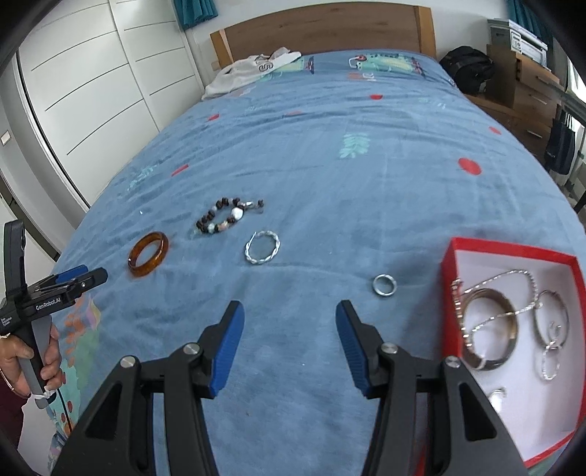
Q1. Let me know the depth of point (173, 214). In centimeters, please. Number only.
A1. 31.8

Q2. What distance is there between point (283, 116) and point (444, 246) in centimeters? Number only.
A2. 46.4

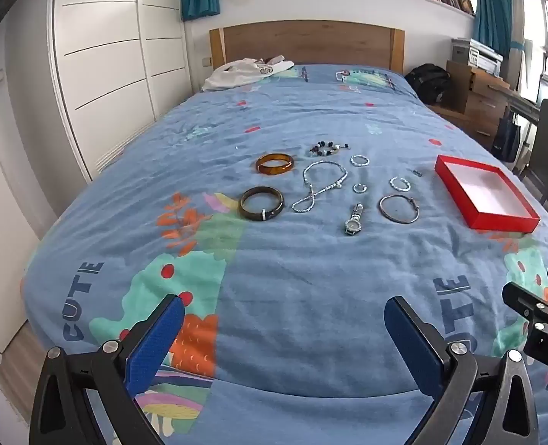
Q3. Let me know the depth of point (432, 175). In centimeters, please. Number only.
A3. 41.3

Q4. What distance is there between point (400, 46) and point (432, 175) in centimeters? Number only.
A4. 167.8

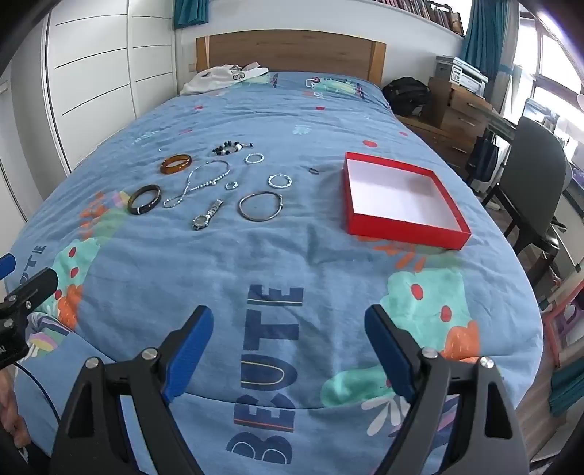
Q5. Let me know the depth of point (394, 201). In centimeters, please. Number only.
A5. 37.2

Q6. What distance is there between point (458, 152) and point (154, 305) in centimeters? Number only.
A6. 210.6

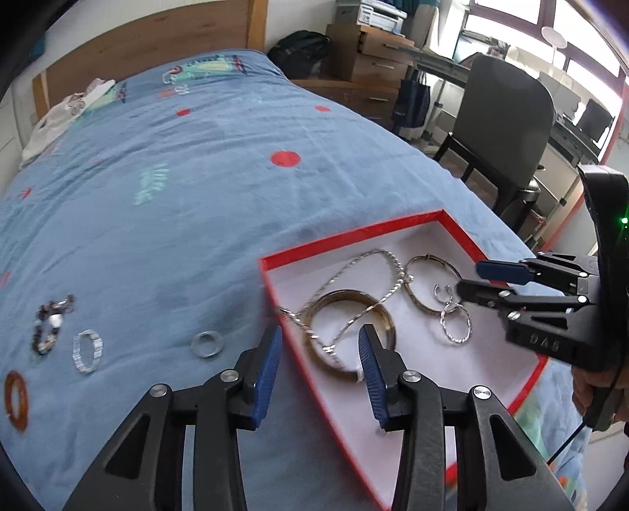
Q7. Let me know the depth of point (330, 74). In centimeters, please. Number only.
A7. 125.1

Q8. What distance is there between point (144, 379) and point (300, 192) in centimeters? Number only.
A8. 25.2

